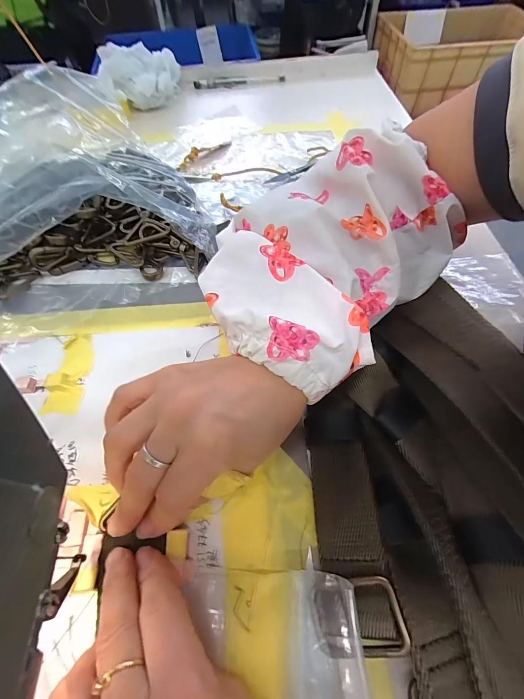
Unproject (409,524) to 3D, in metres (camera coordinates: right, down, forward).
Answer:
(0.074, 0.088, 0.158)

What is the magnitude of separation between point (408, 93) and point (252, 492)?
2.370 meters

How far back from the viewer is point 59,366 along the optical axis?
246 mm

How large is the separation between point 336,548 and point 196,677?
81 millimetres

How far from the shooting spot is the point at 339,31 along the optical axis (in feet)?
5.670

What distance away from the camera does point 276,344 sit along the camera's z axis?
171 millimetres

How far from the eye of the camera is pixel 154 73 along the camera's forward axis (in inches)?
18.64

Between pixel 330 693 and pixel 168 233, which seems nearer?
pixel 330 693

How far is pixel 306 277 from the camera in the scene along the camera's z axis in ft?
0.632

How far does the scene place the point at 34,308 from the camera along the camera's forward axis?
27.6cm

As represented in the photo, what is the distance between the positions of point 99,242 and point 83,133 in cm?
12.9

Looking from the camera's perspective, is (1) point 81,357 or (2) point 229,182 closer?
(1) point 81,357

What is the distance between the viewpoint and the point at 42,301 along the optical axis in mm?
279

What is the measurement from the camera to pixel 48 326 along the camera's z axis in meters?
0.263

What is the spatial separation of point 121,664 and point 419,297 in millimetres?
254

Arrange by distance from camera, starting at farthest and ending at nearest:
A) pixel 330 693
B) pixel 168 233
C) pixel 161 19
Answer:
pixel 161 19 > pixel 168 233 > pixel 330 693

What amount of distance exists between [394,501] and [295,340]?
0.099 metres

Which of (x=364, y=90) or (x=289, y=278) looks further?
(x=364, y=90)

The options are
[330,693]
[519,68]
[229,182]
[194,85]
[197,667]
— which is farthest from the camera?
[194,85]

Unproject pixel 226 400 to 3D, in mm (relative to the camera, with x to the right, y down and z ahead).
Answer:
(-17, 24, 155)

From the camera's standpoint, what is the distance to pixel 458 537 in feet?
0.520

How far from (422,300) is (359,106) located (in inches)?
19.54

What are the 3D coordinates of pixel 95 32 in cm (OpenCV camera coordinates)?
(-98.3, -187.8, 197.4)
